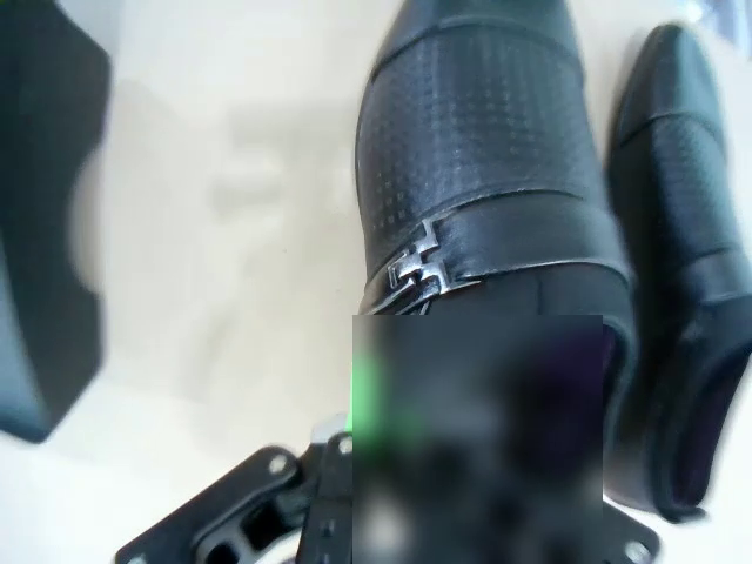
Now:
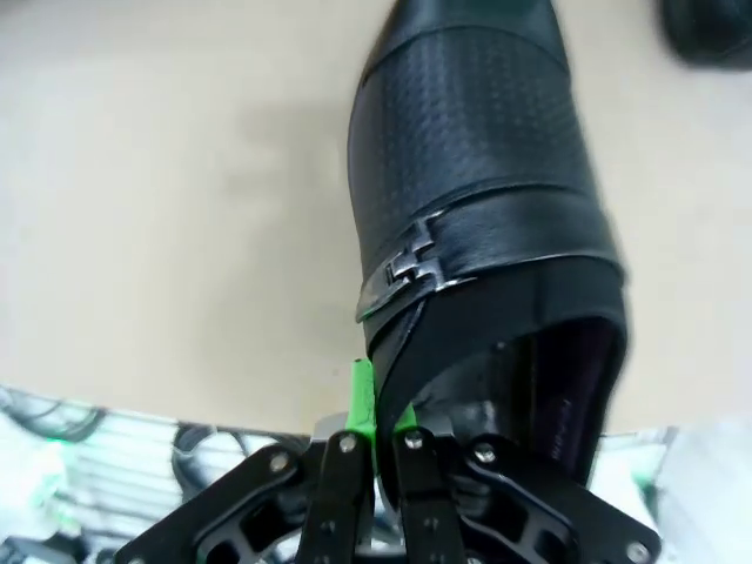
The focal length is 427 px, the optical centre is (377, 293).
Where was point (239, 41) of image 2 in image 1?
[142, 483]
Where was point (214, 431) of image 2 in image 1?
out of view
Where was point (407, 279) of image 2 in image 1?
moved
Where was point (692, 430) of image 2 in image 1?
out of view
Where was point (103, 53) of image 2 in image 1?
[38, 452]
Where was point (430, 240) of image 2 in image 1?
moved
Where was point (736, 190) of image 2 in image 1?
hidden
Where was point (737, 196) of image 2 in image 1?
hidden
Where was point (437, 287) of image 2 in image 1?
moved
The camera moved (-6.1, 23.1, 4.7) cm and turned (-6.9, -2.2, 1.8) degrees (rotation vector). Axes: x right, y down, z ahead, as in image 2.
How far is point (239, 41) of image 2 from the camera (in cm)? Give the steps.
In image 1: (142, 483)
Lens distortion: too large to triangulate
Depth by eye ≈ 19.3 cm
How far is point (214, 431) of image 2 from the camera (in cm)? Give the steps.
In image 1: out of view, so can't triangulate
Depth by eye ≈ 42.5 cm
